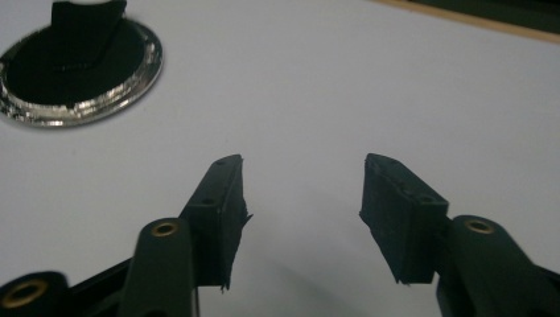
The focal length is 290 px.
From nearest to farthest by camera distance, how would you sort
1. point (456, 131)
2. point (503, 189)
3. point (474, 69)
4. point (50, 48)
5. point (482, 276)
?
point (482, 276) < point (503, 189) < point (456, 131) < point (50, 48) < point (474, 69)

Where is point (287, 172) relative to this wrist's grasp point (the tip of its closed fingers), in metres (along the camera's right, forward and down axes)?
(-0.004, 0.059, 0.002)

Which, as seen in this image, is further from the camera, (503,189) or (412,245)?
(503,189)

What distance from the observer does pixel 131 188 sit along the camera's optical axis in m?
0.157

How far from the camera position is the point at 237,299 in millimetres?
123

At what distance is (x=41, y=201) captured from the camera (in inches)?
5.80

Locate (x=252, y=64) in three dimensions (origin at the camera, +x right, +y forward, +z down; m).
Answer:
(-0.023, 0.250, -0.082)

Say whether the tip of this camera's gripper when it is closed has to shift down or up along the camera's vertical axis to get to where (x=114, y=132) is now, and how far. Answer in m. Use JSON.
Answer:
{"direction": "up", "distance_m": 0.023}

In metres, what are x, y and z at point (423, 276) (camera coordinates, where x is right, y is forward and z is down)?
(0.036, 0.071, 0.030)

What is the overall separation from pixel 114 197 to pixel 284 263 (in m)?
0.096

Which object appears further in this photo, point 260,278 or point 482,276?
point 260,278

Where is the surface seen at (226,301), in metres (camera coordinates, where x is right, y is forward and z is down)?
(-0.023, 0.122, 0.061)

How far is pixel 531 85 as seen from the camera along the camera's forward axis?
0.869ft

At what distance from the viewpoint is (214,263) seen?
71 mm

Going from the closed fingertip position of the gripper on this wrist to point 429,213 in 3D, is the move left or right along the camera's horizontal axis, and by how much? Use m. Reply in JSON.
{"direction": "right", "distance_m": 0.027}

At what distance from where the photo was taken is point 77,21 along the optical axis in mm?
258

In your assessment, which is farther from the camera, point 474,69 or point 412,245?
point 474,69

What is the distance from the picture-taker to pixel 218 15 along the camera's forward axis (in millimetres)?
312

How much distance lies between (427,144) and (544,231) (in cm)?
7.8

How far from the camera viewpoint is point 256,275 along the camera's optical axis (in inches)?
5.12

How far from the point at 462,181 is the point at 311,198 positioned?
0.098 meters

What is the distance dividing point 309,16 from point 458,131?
20.7 centimetres

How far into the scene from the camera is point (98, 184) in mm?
157

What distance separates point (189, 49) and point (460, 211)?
0.806ft

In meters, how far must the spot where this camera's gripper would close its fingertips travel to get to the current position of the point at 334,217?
0.053

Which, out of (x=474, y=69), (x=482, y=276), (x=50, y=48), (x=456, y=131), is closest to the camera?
(x=482, y=276)

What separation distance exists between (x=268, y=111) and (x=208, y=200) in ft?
0.471
